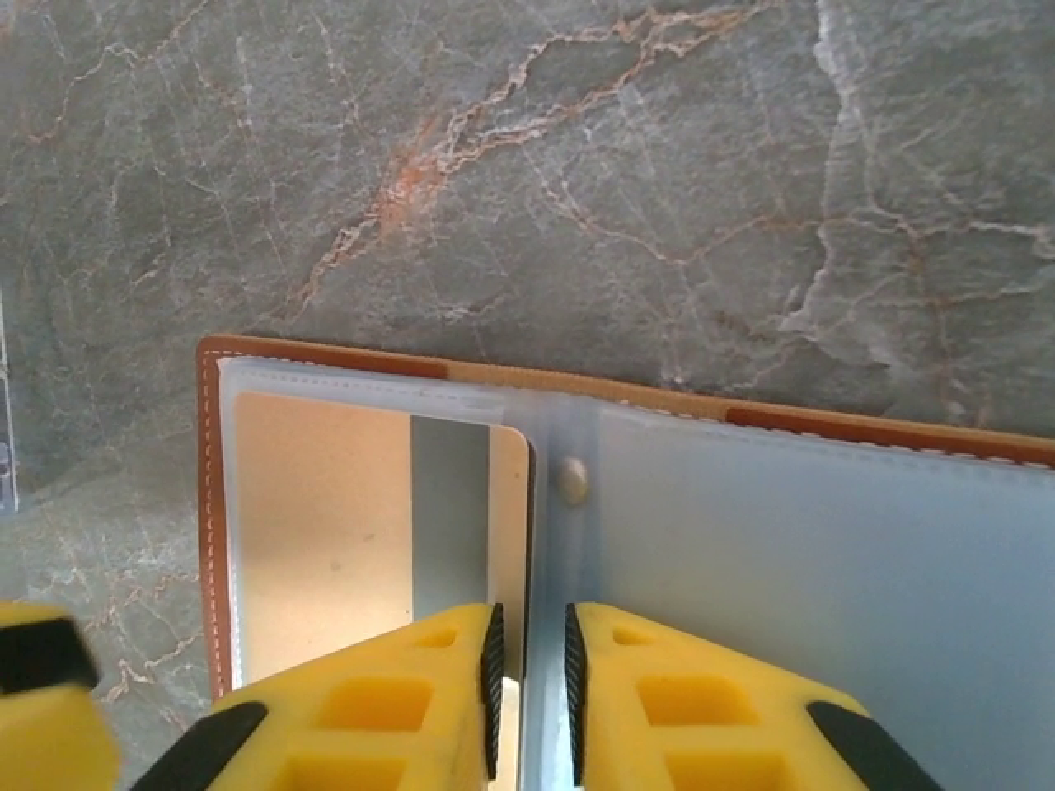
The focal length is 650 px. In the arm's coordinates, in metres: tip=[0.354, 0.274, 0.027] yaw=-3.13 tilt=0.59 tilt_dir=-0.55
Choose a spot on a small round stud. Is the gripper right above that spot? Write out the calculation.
Small round stud: at (572, 482)
Where the gripper would land: (536, 632)
Error right in the image ≈ 0.005 m
Error up in the image ≈ 0.023 m
Image right, in the arm's axes = (cos(yaw), sin(yaw)) = (cos(-3.13), sin(-3.13)) = (-1.000, -0.012)
Image up, in the arm's axes = (-sin(yaw), cos(yaw)) = (0.012, -1.000)
Move = error right × image right + error up × image up = 0.005 × (-1.000, -0.012) + 0.023 × (0.012, -1.000) = (-0.005, -0.023) m
Target = tip + move = (0.354, 0.274) + (-0.005, -0.023) = (0.349, 0.251) m
Length of the move = √((-0.005)² + (-0.023)²) = 0.024 m
Lined up (within 0.02 m)? 0.024 ≥ 0.02, so no
